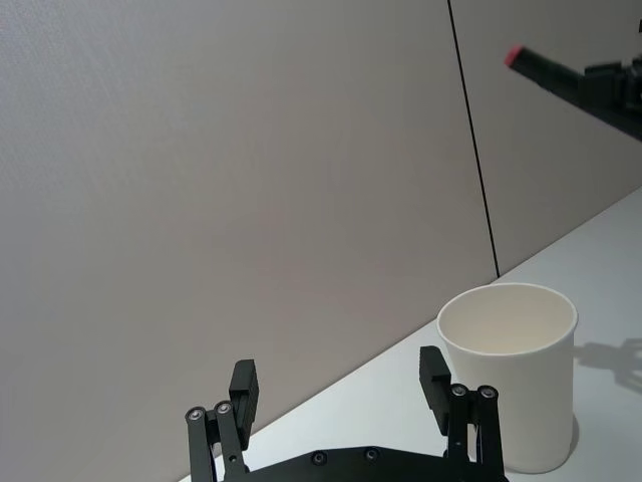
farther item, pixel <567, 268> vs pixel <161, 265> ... pixel <567, 268>
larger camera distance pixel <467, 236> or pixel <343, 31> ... pixel <467, 236>
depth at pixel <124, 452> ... 0.349 meters
